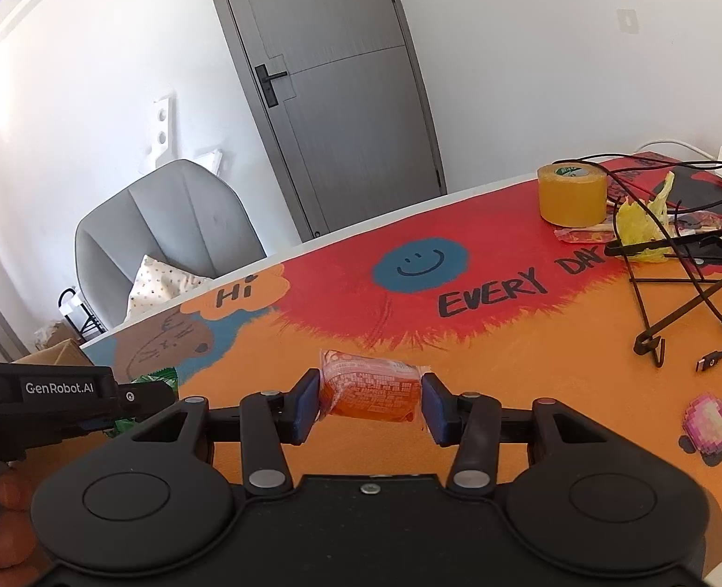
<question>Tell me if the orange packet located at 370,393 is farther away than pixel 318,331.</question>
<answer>no</answer>
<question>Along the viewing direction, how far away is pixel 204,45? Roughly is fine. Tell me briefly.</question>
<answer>1260 millimeters or so.</answer>
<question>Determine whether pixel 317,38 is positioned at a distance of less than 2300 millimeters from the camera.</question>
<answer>yes</answer>
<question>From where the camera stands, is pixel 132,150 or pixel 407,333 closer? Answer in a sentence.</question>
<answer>The nearer one is pixel 407,333.</answer>
